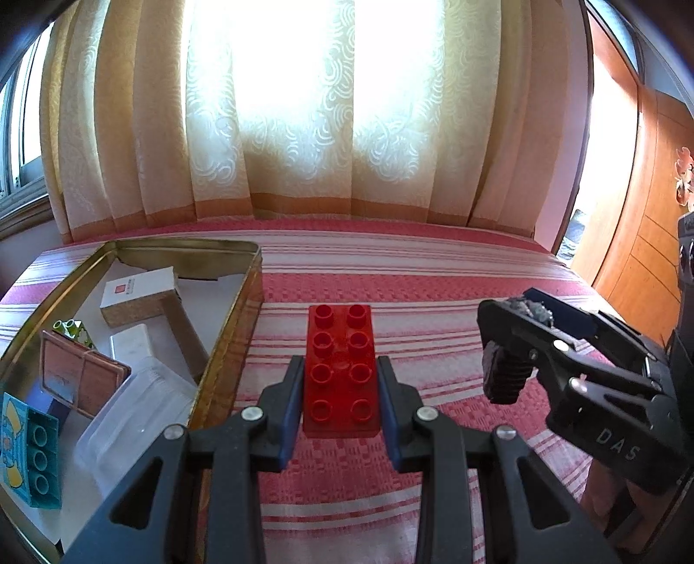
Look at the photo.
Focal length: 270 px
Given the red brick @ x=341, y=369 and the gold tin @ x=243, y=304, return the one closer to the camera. Should be the red brick.
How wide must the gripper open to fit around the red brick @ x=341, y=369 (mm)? It's about 29 millimetres across.
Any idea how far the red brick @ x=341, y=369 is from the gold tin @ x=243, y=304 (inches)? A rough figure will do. I get 4 inches.
